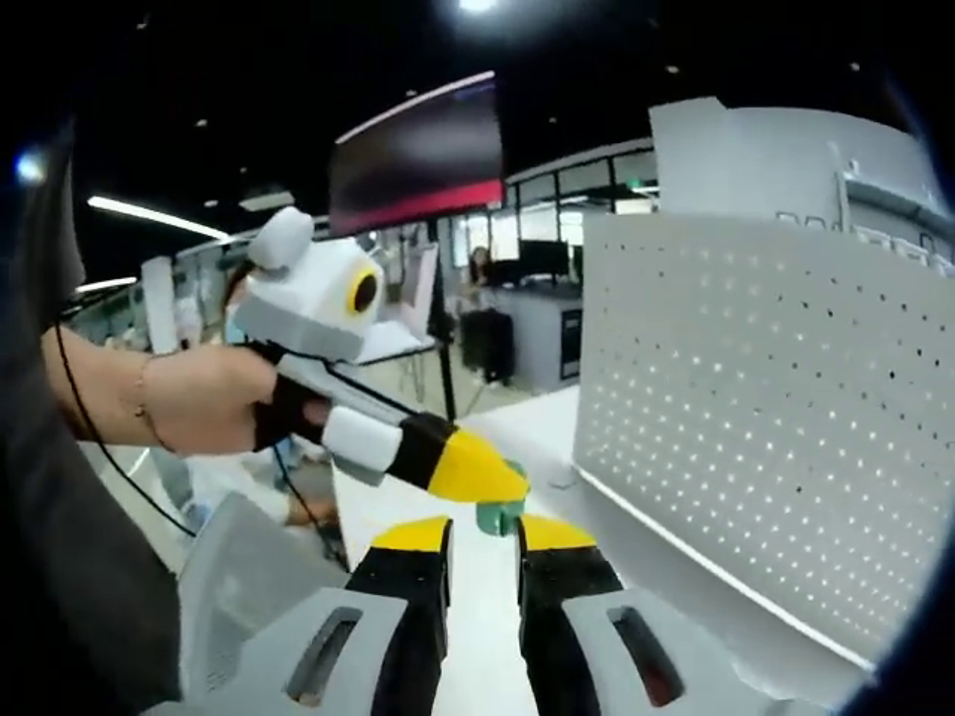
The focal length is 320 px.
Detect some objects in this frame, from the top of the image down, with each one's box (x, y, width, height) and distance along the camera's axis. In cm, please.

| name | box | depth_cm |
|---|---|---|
| large display screen | [330, 73, 174, 163] | 58.2 |
| black computer monitor | [519, 240, 51, 36] | 297.5 |
| black computer monitor | [486, 260, 39, 26] | 294.4 |

